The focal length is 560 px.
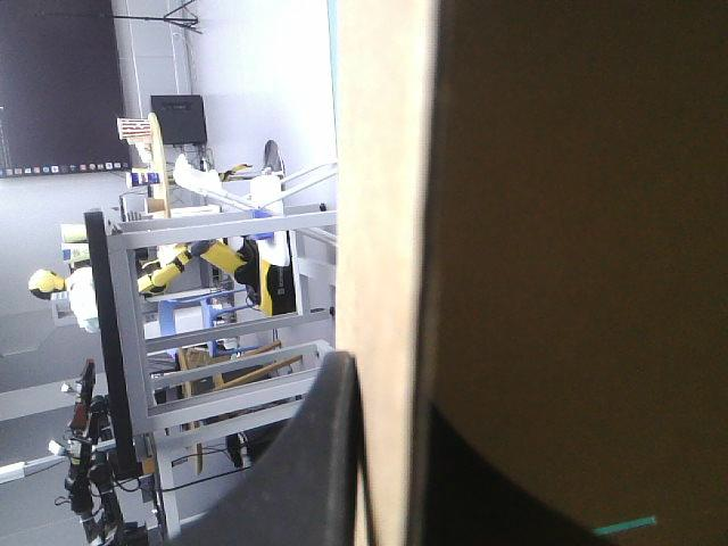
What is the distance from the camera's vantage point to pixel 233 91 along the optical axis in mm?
5304

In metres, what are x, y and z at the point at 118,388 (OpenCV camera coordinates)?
(-0.885, 0.528, 2.085)

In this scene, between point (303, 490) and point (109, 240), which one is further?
point (109, 240)

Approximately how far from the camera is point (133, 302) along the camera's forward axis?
2.139 m

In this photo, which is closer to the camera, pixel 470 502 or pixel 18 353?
pixel 470 502

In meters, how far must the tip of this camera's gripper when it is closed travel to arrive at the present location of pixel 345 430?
0.034

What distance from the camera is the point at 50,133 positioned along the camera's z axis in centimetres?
558.2

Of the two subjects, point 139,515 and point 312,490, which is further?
point 139,515

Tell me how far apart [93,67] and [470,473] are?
6.553 meters

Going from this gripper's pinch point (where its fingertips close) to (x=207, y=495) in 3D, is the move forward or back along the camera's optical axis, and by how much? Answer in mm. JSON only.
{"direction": "forward", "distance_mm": 3112}

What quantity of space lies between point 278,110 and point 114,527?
3.218 metres

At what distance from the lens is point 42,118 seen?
554.4 cm

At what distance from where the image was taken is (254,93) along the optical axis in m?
4.911

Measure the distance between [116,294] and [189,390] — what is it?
1608 mm

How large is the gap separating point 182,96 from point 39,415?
3.458m

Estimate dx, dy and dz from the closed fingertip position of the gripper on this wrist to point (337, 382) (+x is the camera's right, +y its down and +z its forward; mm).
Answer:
(-6, -7, -19)

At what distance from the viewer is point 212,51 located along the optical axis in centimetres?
564.1

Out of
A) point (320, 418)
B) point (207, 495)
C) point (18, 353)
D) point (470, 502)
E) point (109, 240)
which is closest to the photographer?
point (470, 502)

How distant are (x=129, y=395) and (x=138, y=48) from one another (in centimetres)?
492.6

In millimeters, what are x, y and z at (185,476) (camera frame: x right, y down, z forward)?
(-985, 1313, 3220)

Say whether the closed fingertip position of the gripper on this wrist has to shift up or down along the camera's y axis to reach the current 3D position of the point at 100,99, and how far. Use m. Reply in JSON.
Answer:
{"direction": "up", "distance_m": 1.522}

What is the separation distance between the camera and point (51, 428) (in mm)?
4867

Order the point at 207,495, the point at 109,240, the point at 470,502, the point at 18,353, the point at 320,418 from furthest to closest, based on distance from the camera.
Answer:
the point at 18,353 > the point at 207,495 > the point at 109,240 > the point at 320,418 > the point at 470,502

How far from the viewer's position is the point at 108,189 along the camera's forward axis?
585.4 centimetres

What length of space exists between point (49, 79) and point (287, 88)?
9.178 ft

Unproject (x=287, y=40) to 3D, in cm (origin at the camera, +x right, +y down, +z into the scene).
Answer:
(-54.2, -153.8, 423.7)

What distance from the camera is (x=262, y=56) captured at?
15.310ft
